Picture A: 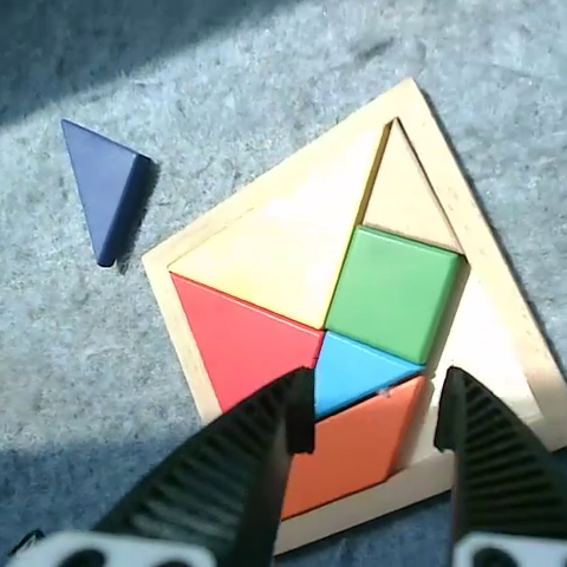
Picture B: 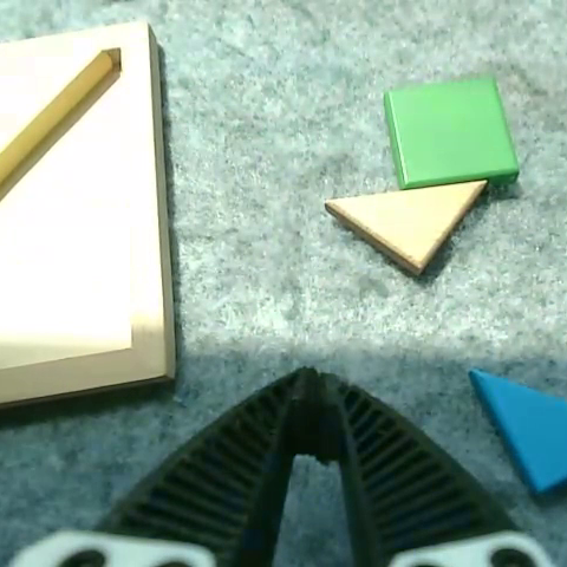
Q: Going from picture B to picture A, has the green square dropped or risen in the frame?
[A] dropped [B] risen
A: A
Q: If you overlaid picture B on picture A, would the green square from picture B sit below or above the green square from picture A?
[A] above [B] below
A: A
